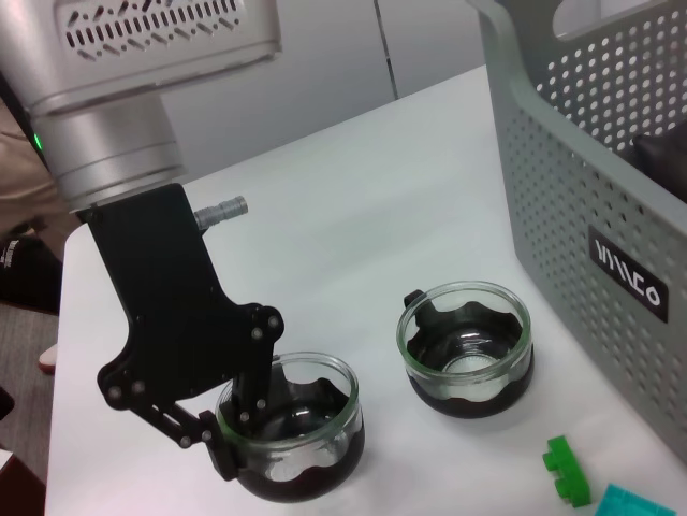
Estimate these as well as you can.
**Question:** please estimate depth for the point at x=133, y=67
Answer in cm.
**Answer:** About 23.8 cm

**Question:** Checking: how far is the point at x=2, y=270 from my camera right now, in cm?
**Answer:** About 129.7 cm

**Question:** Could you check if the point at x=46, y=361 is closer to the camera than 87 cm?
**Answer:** No

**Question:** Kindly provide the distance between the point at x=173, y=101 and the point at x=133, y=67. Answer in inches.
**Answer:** About 21.2 in

